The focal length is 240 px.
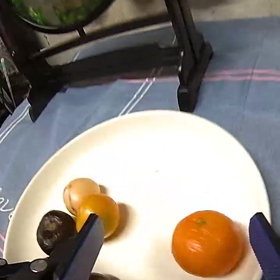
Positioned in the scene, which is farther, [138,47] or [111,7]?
[111,7]

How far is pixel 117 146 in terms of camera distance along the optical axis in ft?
0.89

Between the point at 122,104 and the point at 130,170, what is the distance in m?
0.14

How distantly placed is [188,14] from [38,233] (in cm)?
31.8

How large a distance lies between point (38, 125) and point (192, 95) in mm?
301

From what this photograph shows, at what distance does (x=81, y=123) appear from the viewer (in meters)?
0.36

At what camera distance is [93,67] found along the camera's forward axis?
412 mm

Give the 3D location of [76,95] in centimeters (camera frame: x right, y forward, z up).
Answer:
(-12.6, 45.1, 8.8)

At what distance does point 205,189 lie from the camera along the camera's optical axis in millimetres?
194

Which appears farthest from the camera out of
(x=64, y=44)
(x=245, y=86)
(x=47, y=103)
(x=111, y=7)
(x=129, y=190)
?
(x=111, y=7)

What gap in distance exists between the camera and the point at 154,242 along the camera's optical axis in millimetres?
184

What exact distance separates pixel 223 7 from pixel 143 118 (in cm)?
81.1

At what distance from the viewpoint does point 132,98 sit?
0.37 meters

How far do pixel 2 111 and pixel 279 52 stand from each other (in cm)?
304.1

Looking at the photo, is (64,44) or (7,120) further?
(7,120)

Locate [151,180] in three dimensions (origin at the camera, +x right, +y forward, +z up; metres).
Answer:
(0.011, 0.231, -0.039)

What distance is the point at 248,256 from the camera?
12.7 cm

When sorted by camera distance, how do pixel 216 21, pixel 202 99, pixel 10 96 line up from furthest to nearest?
pixel 10 96, pixel 216 21, pixel 202 99

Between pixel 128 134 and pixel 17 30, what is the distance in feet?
4.84

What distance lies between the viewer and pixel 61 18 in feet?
1.15

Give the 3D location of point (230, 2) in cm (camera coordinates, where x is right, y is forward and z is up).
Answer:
(32.8, 77.9, 54.5)

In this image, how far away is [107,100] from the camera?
383 millimetres
